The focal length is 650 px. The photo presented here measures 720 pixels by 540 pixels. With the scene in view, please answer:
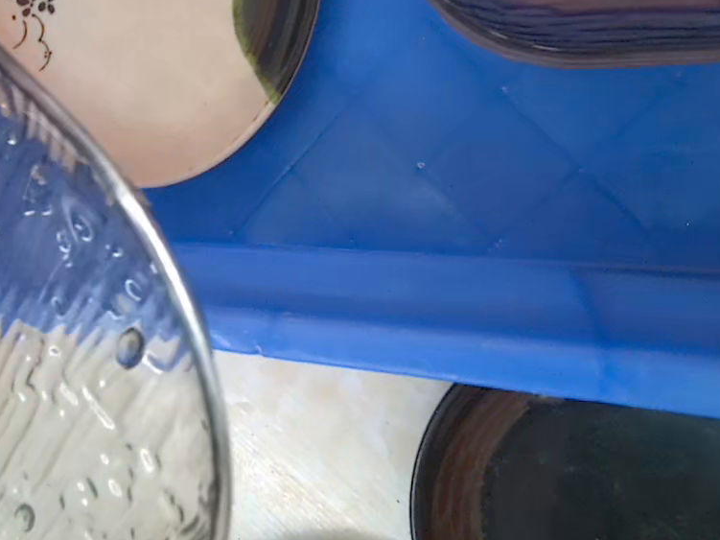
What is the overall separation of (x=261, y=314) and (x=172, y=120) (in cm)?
12.0

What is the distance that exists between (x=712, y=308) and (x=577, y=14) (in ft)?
0.280

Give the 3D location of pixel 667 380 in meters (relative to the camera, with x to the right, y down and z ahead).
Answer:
(0.060, 0.021, 0.153)

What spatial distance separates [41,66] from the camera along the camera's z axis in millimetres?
260

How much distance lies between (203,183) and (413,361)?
0.141m

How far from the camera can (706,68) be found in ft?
0.746

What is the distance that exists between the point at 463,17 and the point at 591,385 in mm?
116

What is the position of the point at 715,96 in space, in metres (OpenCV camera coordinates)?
(0.105, -0.051, 0.228)

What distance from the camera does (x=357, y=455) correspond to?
0.275 meters

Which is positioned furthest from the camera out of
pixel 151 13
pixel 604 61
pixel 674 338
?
pixel 151 13

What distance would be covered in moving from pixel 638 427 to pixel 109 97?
0.229 metres

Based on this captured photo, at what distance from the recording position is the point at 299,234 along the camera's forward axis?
10.26 inches

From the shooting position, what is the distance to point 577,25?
0.686 feet

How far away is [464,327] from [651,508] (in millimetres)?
126

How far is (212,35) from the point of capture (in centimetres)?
24.9

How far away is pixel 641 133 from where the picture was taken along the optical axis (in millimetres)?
234

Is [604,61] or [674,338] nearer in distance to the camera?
[674,338]

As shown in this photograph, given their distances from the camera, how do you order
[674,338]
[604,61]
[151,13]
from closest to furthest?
[674,338], [604,61], [151,13]

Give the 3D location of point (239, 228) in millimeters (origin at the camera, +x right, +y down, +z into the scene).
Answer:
(-51, -17, 265)

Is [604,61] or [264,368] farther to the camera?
[264,368]

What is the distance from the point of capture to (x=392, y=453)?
272 mm

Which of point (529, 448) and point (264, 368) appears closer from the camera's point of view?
point (529, 448)

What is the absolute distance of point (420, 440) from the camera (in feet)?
0.883
